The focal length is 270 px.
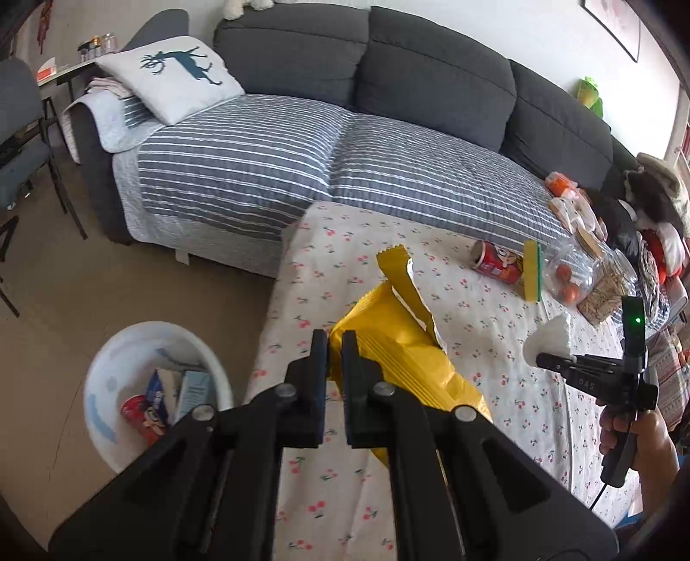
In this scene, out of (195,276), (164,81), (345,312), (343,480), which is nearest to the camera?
(343,480)

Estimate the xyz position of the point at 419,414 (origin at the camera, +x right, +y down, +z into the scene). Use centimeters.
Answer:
(2.3, 3.8, 6.3)

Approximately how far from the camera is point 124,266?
0.607 m

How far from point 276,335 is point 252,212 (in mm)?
279

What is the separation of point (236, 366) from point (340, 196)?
1.285 feet

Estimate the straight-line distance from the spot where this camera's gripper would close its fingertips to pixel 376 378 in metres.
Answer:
0.051

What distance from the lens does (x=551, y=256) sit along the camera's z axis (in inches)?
15.57

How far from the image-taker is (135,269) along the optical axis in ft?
1.996

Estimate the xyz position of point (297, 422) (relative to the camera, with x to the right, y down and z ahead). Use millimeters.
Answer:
(-10, 41, 66)

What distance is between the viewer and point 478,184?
1.510ft

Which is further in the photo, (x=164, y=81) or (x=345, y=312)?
(x=164, y=81)

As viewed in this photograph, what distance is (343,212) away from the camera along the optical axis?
395 millimetres

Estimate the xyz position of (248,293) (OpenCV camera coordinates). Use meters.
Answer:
(-0.213, 0.047, 0.630)

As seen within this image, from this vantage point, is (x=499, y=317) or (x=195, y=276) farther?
(x=195, y=276)

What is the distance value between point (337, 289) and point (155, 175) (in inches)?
17.54

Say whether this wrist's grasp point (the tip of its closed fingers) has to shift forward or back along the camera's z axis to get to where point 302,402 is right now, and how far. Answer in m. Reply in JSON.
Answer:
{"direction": "back", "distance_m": 0.058}

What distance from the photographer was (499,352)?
0.272m

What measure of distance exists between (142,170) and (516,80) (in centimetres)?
116.5

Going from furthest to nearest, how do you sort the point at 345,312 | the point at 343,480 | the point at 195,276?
the point at 195,276 → the point at 345,312 → the point at 343,480

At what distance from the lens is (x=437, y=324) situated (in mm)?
288

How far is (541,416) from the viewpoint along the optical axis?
214 mm

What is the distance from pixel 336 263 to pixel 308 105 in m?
0.562

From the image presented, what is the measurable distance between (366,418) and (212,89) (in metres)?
0.756

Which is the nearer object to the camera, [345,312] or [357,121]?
[345,312]

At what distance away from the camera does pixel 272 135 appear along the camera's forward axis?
17.41 inches

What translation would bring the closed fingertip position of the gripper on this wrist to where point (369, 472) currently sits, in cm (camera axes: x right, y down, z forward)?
(2.9, 12.9, 4.2)

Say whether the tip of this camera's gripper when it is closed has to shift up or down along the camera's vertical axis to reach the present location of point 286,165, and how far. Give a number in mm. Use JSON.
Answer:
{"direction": "up", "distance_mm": 214}
